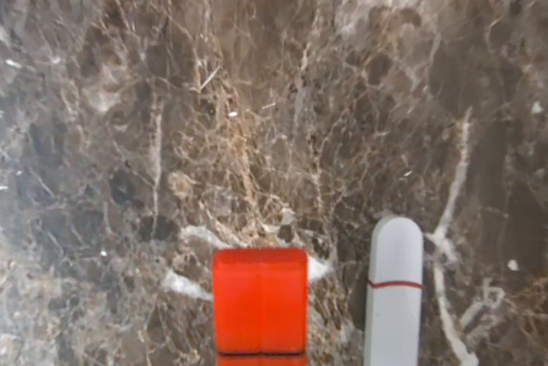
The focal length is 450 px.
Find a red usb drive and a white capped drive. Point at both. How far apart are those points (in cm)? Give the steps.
Red usb drive: at (258, 332), depth ≈ 8.0 cm
White capped drive: at (392, 309), depth ≈ 15.5 cm
Difference in the image plane ≈ 4.8 cm
Depth difference = 15.5 − 8.0 = 7.5 cm
Distance = √(difference in the image plane² + depth difference²) = √(4.8² + 7.5²) = 8.9 cm
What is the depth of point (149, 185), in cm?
15.0
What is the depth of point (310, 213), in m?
0.158
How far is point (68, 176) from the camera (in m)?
0.146
